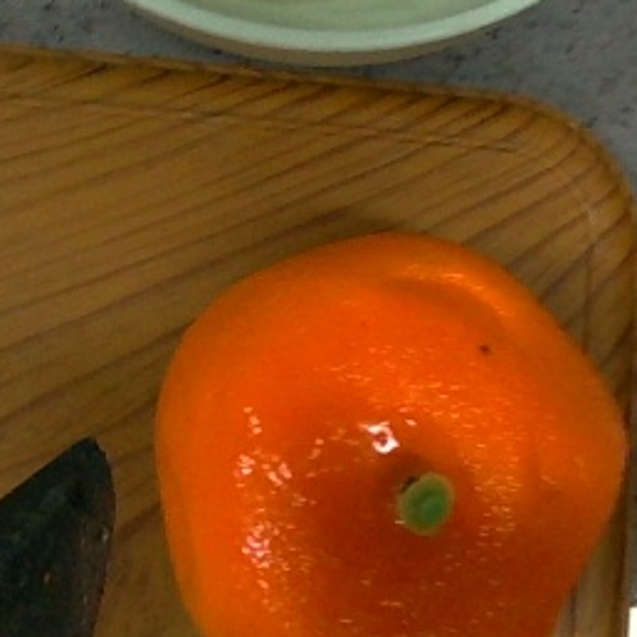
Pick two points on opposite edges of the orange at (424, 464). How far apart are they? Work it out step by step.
Physical size ~ 6.8 cm
Opposite edges: (164, 517), (621, 425)
Size in pixels = sqrt((621 - 164)**2 + (517 - 425)**2) = 466 px
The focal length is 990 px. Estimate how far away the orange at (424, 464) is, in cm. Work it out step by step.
Depth = focal length * physical size / size in pixels = 990 * 6.8 / 466 = 14.4 cm
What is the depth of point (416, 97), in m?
0.201
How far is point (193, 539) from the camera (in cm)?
13.5
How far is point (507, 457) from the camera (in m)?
0.135
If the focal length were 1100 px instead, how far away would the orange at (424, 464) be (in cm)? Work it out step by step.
Depth = focal length * physical size / size in pixels = 1100 * 6.8 / 466 = 16.1 cm
